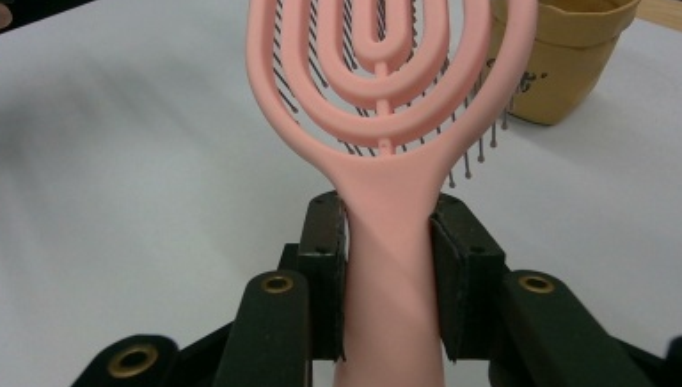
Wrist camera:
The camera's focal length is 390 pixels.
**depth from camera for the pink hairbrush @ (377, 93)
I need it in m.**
0.083 metres

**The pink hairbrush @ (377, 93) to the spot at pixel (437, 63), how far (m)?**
0.014 metres

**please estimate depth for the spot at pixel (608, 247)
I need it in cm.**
19.4 centimetres

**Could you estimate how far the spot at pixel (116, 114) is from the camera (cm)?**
30.6 centimetres

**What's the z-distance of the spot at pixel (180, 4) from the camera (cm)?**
41.6 centimetres

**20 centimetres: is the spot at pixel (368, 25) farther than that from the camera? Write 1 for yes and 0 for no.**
0

